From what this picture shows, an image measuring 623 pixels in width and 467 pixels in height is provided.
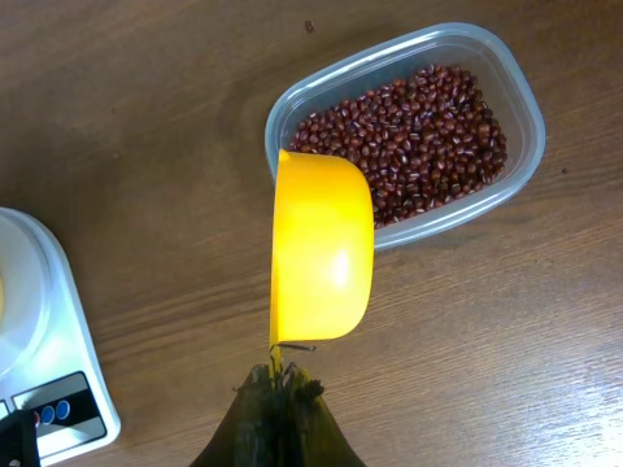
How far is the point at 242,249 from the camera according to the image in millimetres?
339

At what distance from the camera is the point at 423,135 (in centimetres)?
29.1

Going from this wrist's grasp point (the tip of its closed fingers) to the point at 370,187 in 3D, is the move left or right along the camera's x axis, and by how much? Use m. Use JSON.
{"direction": "right", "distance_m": 0.046}

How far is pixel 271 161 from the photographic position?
10.47 inches

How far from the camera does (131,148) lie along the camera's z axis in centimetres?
35.9

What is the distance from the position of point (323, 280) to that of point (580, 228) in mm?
293

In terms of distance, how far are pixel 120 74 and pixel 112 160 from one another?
0.080m

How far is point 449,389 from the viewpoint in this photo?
0.314 metres

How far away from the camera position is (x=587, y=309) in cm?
31.1

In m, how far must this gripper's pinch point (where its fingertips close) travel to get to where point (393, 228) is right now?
0.176

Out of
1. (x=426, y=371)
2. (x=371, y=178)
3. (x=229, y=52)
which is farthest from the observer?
(x=229, y=52)

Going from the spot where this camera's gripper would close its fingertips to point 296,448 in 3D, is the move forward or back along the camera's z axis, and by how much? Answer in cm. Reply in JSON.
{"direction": "back", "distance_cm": 3.3}

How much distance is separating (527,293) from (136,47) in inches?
15.09

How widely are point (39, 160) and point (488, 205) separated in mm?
373

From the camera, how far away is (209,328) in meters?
0.335

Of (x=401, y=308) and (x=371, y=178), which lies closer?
(x=371, y=178)

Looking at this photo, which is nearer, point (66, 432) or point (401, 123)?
point (401, 123)

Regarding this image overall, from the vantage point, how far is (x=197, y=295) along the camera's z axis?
1.111ft

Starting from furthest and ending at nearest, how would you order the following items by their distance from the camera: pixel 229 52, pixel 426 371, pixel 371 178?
pixel 229 52, pixel 426 371, pixel 371 178

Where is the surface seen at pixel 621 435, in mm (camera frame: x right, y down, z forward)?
(212, 139, 301)

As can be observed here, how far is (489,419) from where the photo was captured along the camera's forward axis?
1.015 feet

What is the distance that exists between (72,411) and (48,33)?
34.3 cm

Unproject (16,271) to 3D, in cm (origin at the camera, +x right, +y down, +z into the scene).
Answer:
(-23.2, 3.0, 31.5)

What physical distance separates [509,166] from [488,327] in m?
0.119

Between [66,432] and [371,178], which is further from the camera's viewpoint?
[66,432]

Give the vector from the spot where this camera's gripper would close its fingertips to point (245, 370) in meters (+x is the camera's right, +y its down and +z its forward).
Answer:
(-0.045, 0.073, 0.234)

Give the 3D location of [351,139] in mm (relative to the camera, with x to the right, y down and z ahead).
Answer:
(27, -65, 293)
